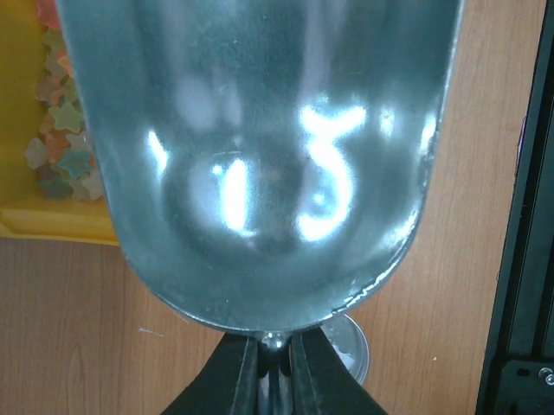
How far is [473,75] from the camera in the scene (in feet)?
0.83

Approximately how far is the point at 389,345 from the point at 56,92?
12.22 inches

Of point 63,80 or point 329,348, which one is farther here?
point 63,80

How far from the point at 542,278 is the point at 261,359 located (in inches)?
11.51

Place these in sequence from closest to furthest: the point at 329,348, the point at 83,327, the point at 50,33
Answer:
1. the point at 329,348
2. the point at 50,33
3. the point at 83,327

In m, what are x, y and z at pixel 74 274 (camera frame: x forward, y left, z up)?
(0.259, 0.153, -0.050)

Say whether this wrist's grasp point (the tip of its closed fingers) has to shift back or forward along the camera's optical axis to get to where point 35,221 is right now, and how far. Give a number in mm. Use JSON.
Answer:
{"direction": "forward", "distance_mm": 116}

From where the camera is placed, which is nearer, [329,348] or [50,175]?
[329,348]

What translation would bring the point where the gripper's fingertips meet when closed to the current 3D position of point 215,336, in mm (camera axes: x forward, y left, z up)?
(170, 46, -66)

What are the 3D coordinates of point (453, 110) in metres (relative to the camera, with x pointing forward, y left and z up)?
(0.254, -0.136, 0.075)

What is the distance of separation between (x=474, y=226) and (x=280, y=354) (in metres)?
0.24

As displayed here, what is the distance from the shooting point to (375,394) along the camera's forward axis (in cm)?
27.2

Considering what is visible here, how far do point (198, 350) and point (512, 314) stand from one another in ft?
0.83

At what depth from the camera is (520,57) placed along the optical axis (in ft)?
0.83

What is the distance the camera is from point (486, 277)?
26.5 cm

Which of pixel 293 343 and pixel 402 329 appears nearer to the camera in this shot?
pixel 293 343

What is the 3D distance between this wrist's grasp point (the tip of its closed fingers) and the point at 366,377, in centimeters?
21.5

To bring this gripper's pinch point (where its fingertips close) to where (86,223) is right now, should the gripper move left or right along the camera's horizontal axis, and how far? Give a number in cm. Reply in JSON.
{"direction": "left", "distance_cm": 11.9}

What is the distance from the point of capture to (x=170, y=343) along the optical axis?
26.5 cm

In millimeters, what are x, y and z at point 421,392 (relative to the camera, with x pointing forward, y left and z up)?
(272, -120, -149)

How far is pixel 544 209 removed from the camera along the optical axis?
26.3 cm

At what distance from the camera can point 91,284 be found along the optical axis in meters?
0.26

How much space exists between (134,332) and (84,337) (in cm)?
4.0

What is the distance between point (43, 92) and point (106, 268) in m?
0.13

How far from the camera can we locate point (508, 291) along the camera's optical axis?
269 mm

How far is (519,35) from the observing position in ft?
0.82

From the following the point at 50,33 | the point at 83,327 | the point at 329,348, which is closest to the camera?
the point at 329,348
